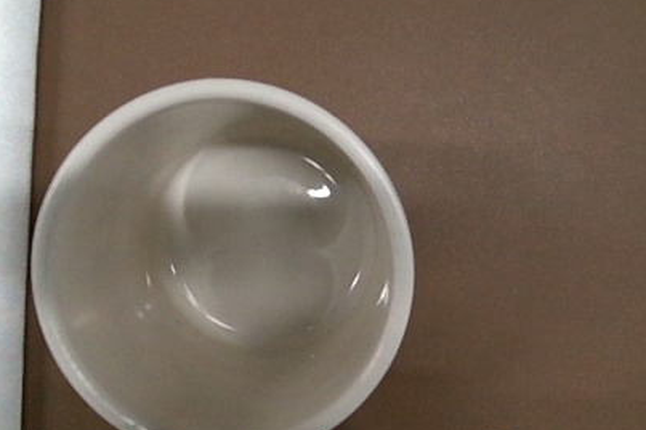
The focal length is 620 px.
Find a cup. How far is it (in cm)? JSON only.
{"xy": [223, 259], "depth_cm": 23.8}
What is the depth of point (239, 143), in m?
0.23
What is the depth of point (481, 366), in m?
0.24
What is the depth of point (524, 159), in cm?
23.4
